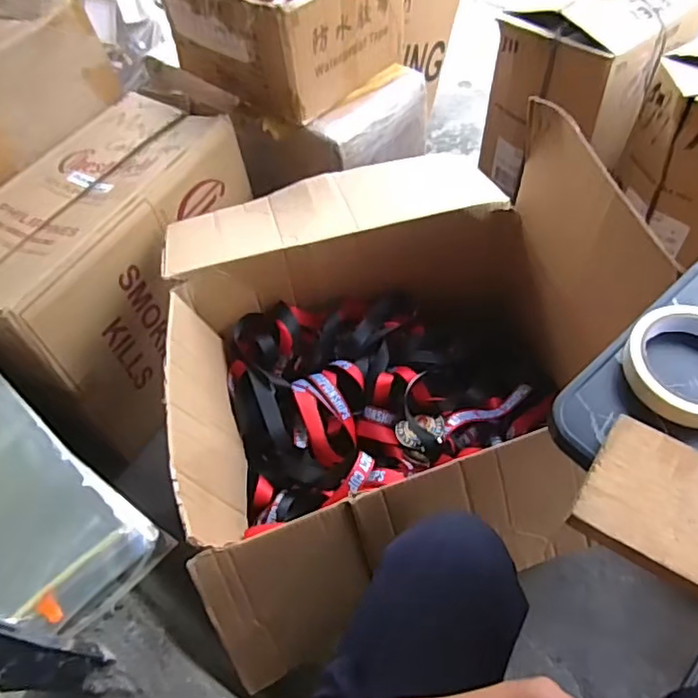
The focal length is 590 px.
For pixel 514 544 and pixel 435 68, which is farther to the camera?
pixel 435 68

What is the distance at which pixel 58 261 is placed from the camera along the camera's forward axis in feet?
3.18

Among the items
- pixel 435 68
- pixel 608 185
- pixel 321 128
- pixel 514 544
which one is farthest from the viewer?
pixel 435 68

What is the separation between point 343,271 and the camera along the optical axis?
3.219 feet

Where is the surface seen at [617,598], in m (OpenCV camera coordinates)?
(0.447, 0.413, 0.919)

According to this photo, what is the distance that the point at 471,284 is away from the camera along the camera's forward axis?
3.389 feet

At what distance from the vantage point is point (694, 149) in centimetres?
92.5

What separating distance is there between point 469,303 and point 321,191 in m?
0.32

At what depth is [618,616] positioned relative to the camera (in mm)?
913

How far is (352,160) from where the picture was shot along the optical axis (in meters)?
1.20

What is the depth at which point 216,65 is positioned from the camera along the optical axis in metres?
1.17

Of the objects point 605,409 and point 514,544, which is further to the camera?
point 514,544

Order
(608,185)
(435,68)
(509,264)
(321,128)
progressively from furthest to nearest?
(435,68)
(321,128)
(509,264)
(608,185)

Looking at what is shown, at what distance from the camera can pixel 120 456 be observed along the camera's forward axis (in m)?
1.21

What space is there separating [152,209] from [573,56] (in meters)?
0.77

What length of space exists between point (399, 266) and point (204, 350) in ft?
1.14

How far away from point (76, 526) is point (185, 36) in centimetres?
91.3

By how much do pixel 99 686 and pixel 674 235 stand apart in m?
1.11

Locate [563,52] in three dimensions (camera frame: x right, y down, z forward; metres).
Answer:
(0.375, -0.513, 1.016)

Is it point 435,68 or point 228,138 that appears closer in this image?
point 228,138

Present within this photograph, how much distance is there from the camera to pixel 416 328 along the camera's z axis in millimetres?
1056

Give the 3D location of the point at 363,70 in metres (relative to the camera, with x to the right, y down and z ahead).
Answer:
(0.035, -0.563, 1.229)

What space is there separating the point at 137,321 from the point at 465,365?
1.956 ft
